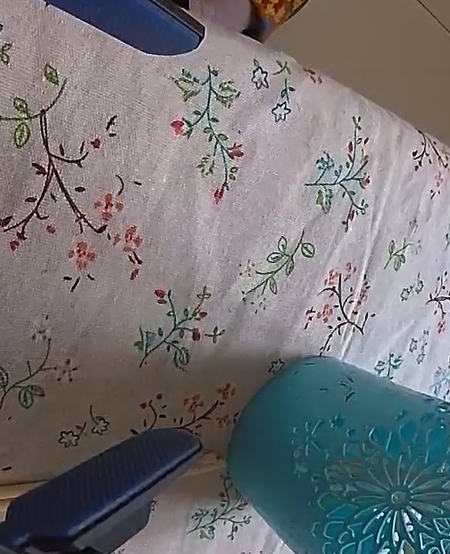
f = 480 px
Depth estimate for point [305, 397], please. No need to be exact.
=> approximately 231 mm
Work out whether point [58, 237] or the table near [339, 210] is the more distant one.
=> the table near [339, 210]
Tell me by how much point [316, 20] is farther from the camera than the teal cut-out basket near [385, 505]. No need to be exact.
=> approximately 548 mm
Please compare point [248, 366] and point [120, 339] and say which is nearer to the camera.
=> point [120, 339]
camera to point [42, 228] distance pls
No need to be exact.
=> approximately 162 mm
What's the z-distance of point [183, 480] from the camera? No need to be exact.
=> approximately 236 mm
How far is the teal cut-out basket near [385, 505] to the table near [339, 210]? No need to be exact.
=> approximately 147 mm
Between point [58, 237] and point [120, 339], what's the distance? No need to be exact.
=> approximately 51 mm
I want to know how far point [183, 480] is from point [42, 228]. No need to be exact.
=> approximately 149 mm
